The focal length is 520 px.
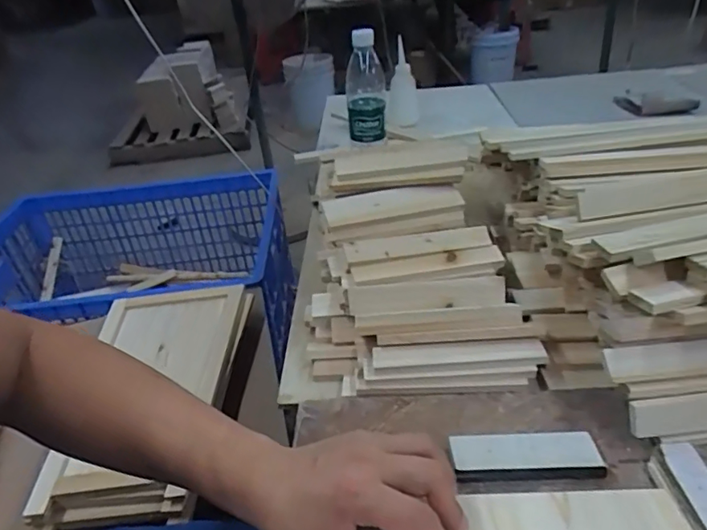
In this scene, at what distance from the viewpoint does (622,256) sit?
1.453 feet

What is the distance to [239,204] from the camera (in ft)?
5.618

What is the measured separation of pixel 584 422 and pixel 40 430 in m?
0.443

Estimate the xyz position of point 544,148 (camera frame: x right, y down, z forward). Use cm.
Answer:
(25.4, -15.5, 69.2)

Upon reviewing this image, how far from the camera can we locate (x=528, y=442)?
411mm

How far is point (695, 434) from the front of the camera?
41.1 centimetres

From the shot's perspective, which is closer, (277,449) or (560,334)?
(277,449)

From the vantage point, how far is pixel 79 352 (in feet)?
1.344

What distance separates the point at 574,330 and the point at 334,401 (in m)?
0.243

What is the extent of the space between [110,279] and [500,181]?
55.59 inches

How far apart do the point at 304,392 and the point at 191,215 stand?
133.8 centimetres

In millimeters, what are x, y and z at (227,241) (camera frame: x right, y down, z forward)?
(-431, -81, 1780)

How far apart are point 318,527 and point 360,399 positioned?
0.153 metres

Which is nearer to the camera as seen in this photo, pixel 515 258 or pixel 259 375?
pixel 515 258

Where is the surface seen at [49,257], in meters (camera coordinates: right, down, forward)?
(-0.997, -0.025, 1.705)

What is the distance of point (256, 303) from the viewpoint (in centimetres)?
106.2

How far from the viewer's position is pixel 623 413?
439 mm

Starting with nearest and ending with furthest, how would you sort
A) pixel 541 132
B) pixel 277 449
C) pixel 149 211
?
pixel 277 449, pixel 541 132, pixel 149 211

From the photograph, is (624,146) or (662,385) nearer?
(662,385)

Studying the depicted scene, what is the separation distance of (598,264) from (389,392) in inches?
8.59

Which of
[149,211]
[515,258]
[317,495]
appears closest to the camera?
[317,495]

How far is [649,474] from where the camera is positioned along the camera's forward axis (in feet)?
1.299

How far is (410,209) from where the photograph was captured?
58.1 cm
